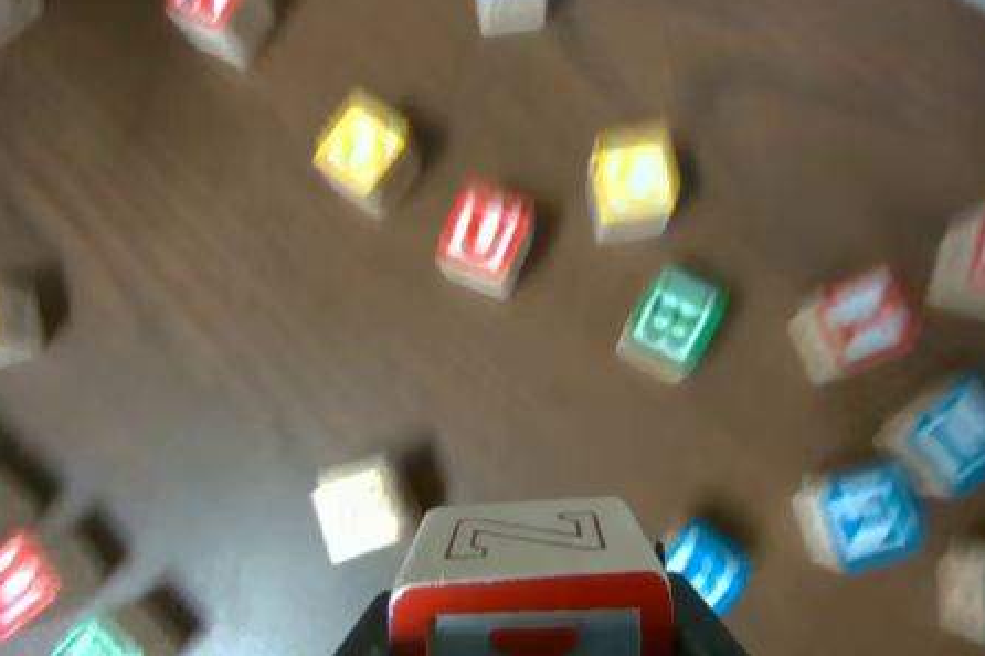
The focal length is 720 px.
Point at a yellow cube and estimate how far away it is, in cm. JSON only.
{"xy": [634, 177], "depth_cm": 28.6}
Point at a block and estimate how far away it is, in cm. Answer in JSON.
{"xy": [531, 593], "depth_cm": 7.7}
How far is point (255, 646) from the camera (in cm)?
30.5
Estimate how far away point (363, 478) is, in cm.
28.0
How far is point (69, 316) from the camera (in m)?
0.328
